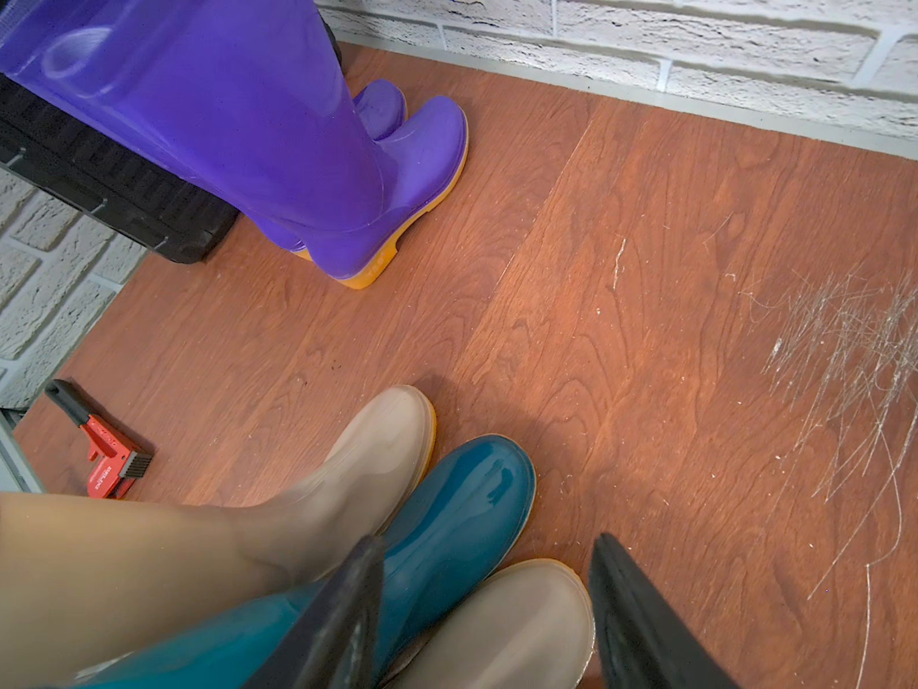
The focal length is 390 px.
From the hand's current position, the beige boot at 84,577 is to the left.
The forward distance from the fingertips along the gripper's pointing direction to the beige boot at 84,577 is 4.4 cm.
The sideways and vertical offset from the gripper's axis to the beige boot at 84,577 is 17.8 cm to the left and 7.6 cm down.
